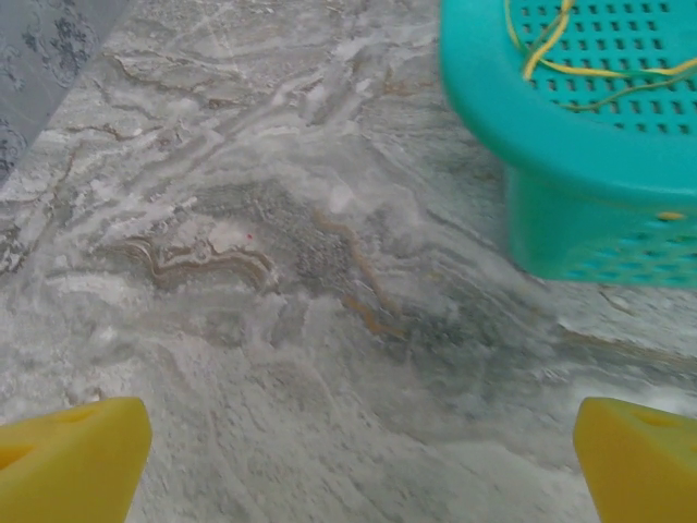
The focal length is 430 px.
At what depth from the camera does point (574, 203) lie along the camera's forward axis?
9.6 centimetres

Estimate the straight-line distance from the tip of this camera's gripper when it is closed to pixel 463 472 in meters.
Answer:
0.07

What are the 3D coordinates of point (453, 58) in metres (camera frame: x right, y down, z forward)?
(0.019, -0.038, 0.079)

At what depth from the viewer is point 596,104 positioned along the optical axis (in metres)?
0.20

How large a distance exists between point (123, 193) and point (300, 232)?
0.10 metres

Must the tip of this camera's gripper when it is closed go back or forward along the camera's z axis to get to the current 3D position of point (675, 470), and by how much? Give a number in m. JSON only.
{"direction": "back", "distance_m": 0.027}

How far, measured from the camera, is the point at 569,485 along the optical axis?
0.13 metres

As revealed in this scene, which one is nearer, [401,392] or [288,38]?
[401,392]

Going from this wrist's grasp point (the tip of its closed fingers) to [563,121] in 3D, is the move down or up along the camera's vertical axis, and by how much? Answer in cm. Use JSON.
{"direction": "up", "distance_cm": 5.8}

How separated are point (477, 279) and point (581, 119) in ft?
0.35

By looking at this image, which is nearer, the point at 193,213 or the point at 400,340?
the point at 400,340

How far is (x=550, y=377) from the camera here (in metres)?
0.15

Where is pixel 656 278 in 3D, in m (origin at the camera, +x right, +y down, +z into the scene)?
(0.103, 0.006, 0.144)

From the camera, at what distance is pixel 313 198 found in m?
0.20

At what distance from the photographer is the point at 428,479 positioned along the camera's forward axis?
0.456 ft

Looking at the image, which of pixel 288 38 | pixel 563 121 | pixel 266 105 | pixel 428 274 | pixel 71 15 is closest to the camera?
pixel 563 121

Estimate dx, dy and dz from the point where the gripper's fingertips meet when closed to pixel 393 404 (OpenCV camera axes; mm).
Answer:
(13, 16, 59)

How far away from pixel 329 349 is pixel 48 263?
0.461 ft

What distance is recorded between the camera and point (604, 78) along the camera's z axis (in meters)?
0.21

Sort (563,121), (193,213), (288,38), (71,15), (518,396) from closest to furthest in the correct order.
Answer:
(563,121) → (518,396) → (193,213) → (288,38) → (71,15)

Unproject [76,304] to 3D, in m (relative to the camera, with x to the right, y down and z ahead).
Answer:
(-0.121, 0.018, 0.184)

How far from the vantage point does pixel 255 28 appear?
0.27 metres

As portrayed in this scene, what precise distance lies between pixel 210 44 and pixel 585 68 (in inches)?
8.50

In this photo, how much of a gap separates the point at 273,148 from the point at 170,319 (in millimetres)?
97

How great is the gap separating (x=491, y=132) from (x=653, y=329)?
0.423 ft

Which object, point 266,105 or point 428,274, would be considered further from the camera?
point 266,105

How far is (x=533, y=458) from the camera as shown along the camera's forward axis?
139mm
